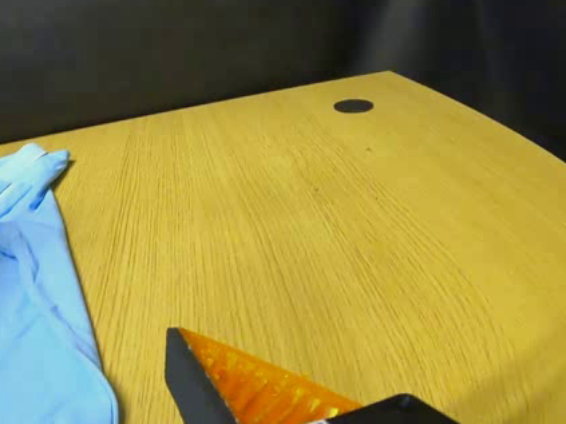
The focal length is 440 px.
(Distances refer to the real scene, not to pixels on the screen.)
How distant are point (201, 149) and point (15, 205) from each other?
22.3 centimetres

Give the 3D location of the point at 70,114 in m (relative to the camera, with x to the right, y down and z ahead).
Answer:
(-0.329, -0.176, 0.595)

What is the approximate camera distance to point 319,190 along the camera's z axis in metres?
0.383

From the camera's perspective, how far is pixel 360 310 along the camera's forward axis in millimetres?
252

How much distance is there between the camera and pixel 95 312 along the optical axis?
25.1 centimetres

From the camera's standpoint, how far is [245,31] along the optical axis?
617mm

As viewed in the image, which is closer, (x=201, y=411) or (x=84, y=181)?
(x=201, y=411)

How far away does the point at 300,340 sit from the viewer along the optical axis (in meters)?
0.234

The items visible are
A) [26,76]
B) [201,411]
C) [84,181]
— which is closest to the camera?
[201,411]

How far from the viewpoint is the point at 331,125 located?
1.717ft

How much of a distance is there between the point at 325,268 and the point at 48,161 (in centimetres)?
36.0

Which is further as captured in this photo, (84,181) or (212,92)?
(212,92)

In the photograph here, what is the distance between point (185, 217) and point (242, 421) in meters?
0.272

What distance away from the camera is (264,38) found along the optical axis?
63.3 cm

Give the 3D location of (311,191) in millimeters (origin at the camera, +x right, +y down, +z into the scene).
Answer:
(25, -19, 381)

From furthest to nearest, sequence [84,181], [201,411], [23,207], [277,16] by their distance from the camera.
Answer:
[277,16] → [84,181] → [23,207] → [201,411]

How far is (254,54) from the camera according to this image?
0.642 meters

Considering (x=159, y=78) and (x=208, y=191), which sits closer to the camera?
(x=208, y=191)

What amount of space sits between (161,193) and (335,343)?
246 mm

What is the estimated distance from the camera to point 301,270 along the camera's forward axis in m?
0.289

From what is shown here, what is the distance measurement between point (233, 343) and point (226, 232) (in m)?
0.122

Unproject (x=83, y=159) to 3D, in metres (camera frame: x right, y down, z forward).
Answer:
(-0.248, -0.074, 0.487)

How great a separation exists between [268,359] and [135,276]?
123 millimetres
